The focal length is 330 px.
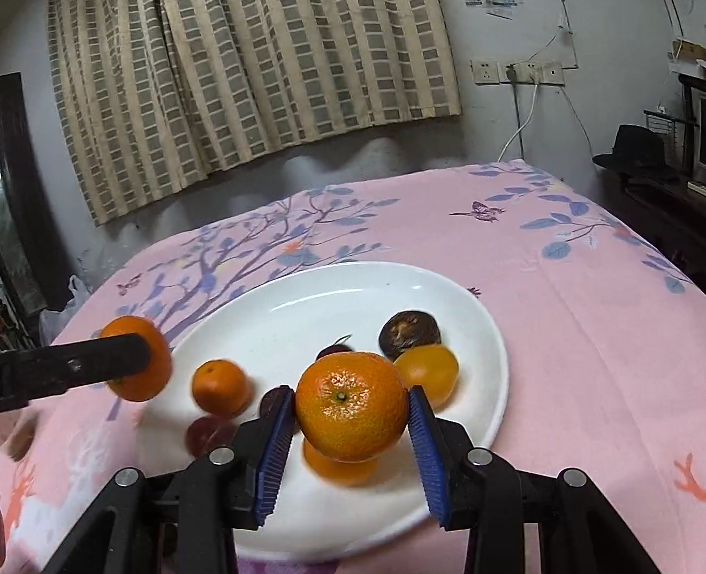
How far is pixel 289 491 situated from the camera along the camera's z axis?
156 mm

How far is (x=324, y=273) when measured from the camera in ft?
1.027

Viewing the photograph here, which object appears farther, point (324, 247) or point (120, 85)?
point (120, 85)

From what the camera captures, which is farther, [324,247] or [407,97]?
[407,97]

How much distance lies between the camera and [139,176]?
3.254 feet

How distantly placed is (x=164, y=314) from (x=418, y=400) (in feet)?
1.283

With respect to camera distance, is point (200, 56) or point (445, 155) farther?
point (445, 155)

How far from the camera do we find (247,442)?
8.2 centimetres

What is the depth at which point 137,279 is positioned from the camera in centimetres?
52.9

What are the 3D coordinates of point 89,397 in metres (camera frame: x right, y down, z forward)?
(-0.303, 0.119, 0.272)

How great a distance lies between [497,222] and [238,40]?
960 millimetres

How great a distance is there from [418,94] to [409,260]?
70.6 centimetres

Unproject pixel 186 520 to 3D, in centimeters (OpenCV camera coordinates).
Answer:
(-3.6, 4.9, 5.1)

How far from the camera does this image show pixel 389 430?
0.102 metres

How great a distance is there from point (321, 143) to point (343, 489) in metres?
1.020

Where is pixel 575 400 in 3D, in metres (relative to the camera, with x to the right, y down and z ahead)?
(0.134, 0.066, 0.157)

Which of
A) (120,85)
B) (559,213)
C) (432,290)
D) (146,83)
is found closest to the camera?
(432,290)

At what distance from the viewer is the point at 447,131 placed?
0.948m

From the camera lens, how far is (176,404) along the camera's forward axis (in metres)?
0.219

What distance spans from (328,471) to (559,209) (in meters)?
0.388

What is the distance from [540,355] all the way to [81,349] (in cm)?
25.9

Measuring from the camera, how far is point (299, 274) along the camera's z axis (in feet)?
1.041

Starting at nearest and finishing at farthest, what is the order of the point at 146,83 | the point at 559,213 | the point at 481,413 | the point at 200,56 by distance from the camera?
the point at 481,413, the point at 559,213, the point at 200,56, the point at 146,83
